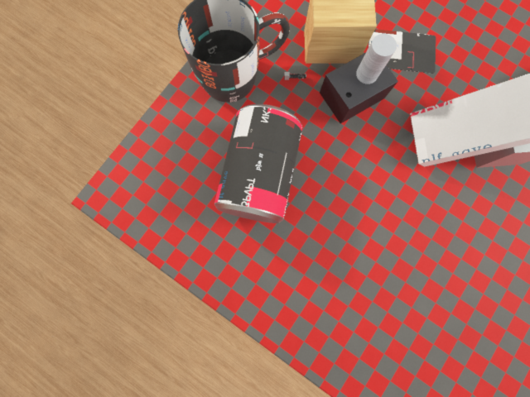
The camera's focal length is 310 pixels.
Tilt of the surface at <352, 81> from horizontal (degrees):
0
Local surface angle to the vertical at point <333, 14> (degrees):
90
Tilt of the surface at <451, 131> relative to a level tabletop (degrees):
43
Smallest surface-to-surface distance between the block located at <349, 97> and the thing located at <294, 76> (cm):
2.4
